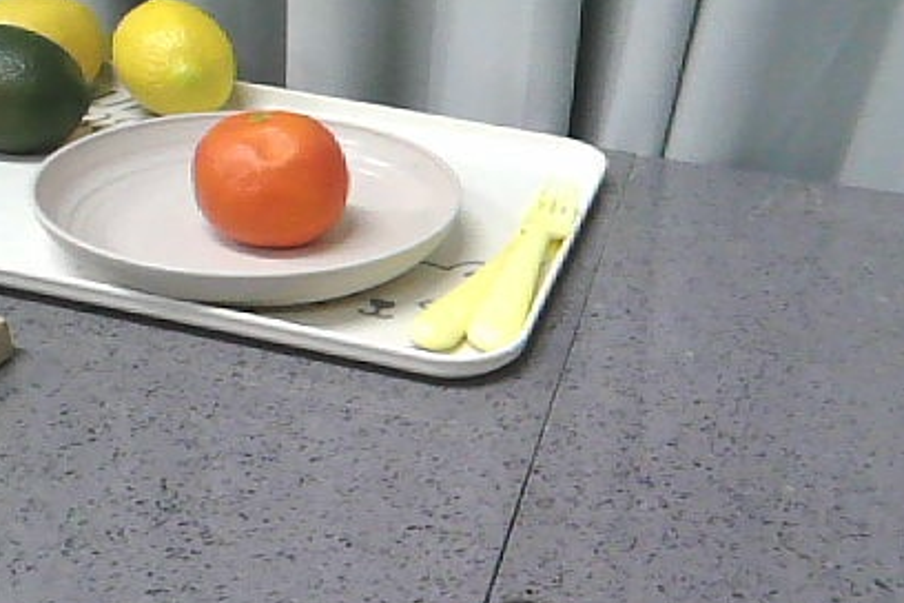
The estimated depth of the orange from the camera is 48.0 centimetres.
Width-wise, the orange comes in at 6.9 centimetres.
Looking through the camera, the plate near (114, 196) is about 54.7 centimetres away.
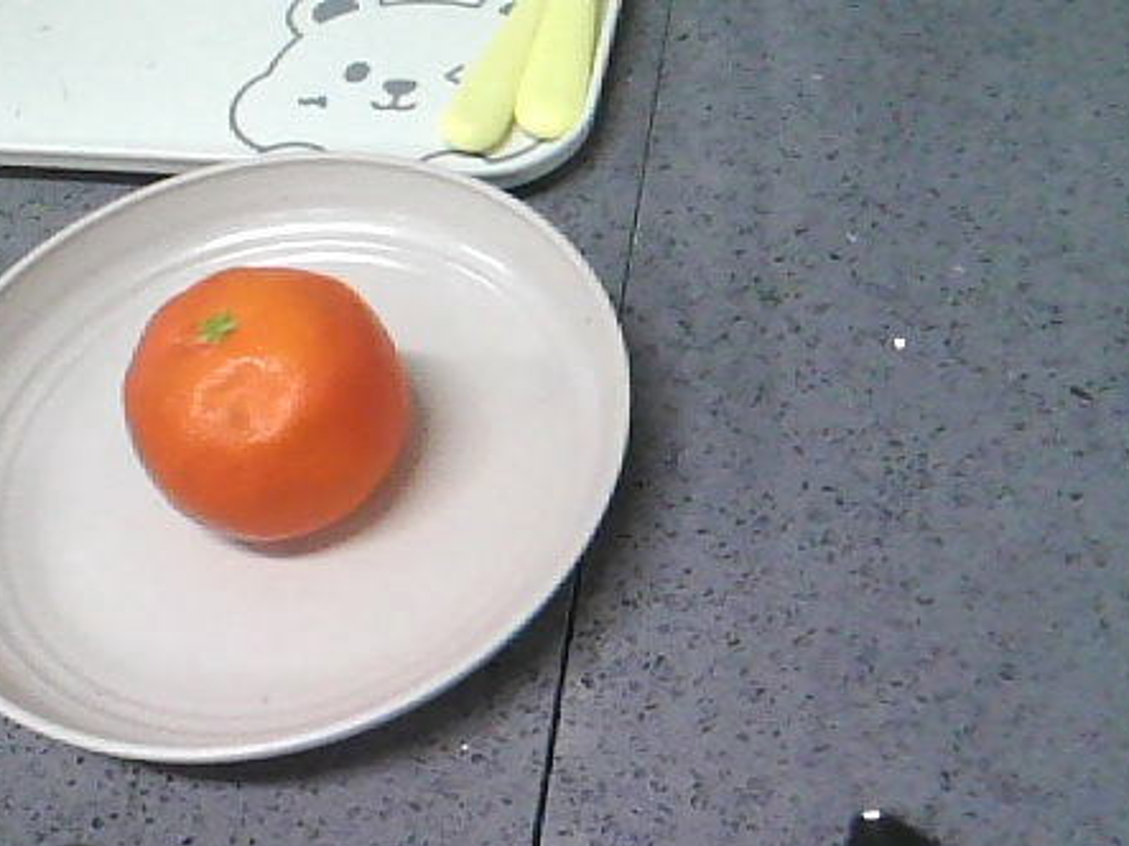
The estimated depth of the plate near (123, 630) from the camera is 32.3 centimetres.
Looking through the camera, the white tray near (161, 87) is about 43.9 centimetres away.
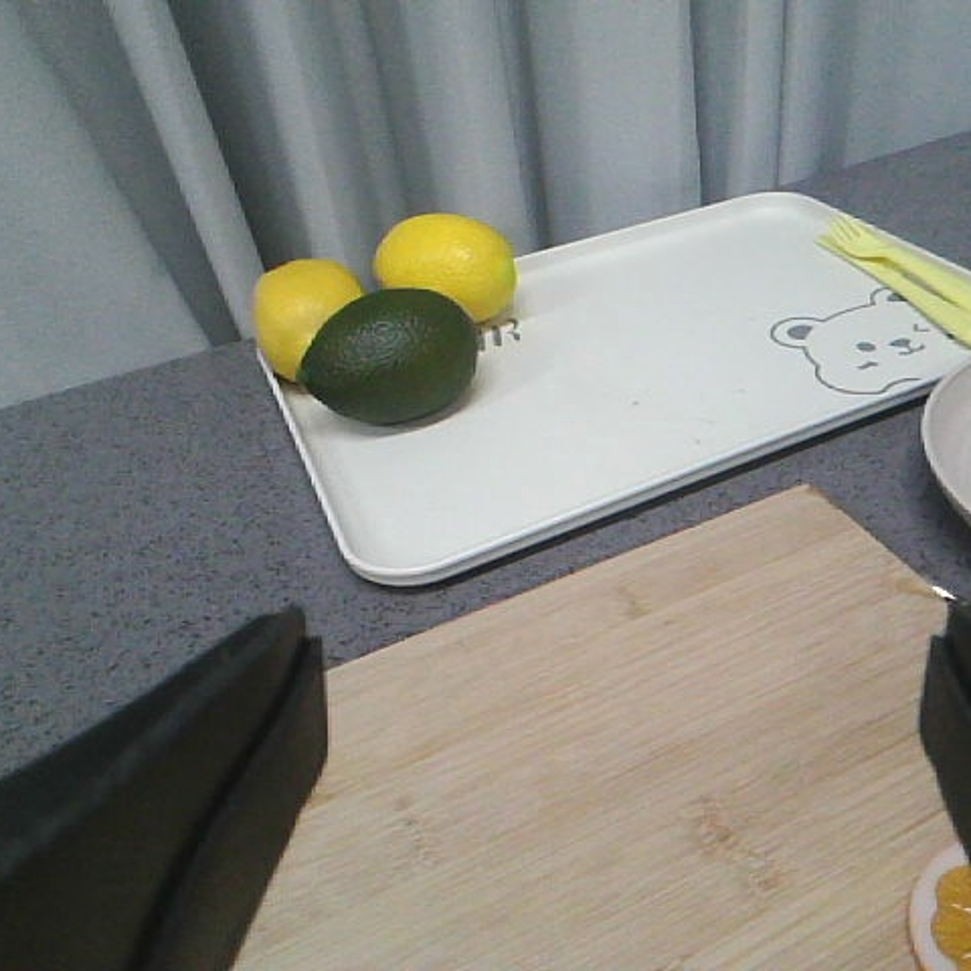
The estimated depth of the white tray near (674, 348) from the camera is 55.4 centimetres.
Looking through the camera, the wooden cutting board is about 30.8 centimetres away.
